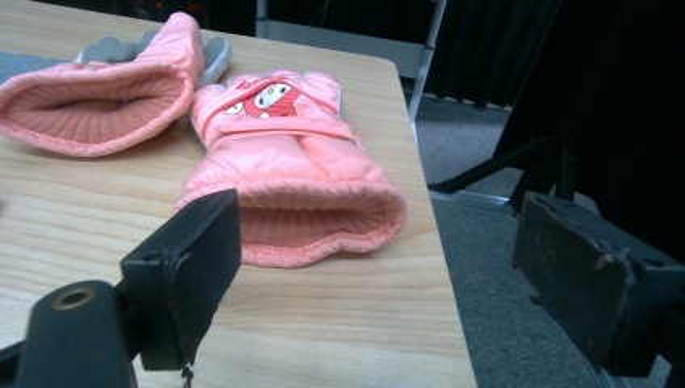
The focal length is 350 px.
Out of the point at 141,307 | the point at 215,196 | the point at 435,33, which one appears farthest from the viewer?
the point at 435,33

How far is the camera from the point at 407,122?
0.324 m

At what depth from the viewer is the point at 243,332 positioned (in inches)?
5.31

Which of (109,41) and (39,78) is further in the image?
(109,41)

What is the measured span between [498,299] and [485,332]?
0.131m

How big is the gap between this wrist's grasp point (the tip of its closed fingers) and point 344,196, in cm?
3.3

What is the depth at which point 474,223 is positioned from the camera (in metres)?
1.233

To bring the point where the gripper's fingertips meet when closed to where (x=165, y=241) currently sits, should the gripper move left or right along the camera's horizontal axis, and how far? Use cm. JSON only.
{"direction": "left", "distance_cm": 4.2}

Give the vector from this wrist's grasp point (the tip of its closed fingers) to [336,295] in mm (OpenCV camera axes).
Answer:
(-11, 38, 43)

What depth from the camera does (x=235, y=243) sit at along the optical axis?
0.088 m

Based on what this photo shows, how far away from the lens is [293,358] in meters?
0.130

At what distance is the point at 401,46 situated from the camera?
5.147ft

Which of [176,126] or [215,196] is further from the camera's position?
[176,126]

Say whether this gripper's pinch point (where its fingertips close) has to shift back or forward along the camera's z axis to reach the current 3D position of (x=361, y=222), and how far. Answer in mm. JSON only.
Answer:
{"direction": "forward", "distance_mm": 56}

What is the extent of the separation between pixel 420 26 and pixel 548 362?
1.414 m

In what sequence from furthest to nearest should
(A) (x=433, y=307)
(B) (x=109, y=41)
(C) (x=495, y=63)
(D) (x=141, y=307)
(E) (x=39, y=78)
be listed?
1. (C) (x=495, y=63)
2. (B) (x=109, y=41)
3. (E) (x=39, y=78)
4. (A) (x=433, y=307)
5. (D) (x=141, y=307)

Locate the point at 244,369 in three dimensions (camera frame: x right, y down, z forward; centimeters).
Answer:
(-3.4, 6.2, 12.4)

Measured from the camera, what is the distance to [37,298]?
0.438ft

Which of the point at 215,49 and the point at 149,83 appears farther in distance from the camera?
the point at 215,49

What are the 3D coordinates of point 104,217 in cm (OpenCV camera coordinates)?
(-11.7, 1.2, 17.2)

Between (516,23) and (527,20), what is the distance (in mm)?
57

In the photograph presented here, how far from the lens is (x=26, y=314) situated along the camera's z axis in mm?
127

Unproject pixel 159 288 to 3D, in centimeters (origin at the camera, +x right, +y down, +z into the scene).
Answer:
(-3.2, 1.6, 6.1)

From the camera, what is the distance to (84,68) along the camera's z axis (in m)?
0.194

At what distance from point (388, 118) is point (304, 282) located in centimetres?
20.5

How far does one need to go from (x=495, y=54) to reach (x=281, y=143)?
214.1 centimetres

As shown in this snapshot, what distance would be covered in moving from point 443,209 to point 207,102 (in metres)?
1.150
